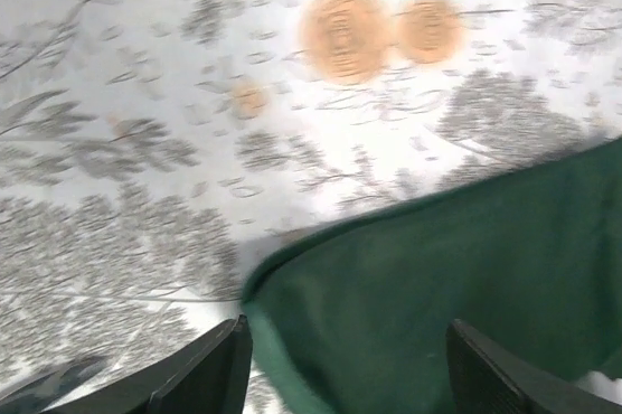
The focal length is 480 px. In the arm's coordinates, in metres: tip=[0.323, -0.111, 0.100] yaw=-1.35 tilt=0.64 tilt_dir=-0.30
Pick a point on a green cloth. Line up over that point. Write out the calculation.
Green cloth: at (502, 253)
Where the gripper would land: (281, 243)
Error right in the image ≈ 0.126 m
Error up in the image ≈ -0.017 m
Image right, in the arm's axes = (cos(yaw), sin(yaw)) = (cos(-1.35), sin(-1.35)) = (0.219, -0.976)
Image up, in the arm's axes = (-sin(yaw), cos(yaw)) = (0.976, 0.219)
Move = error right × image right + error up × image up = 0.126 × (0.219, -0.976) + (-0.017) × (0.976, 0.219) = (0.011, -0.127) m
New position = tip + move = (0.323, -0.111) + (0.011, -0.127) = (0.334, -0.238) m
Distance to move = √(0.011² + (-0.127)²) = 0.127 m
Already lined up (within 0.02 m)? 0.127 ≥ 0.02, so no
